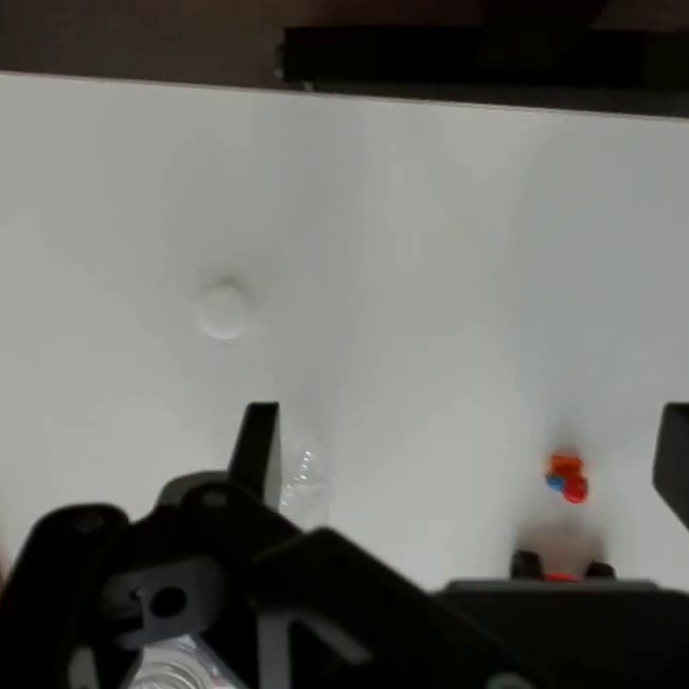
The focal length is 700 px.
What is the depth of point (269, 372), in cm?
39.7
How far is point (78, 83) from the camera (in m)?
0.381
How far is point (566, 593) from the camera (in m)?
0.096
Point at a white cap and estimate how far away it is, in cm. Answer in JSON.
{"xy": [223, 312], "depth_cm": 39.3}
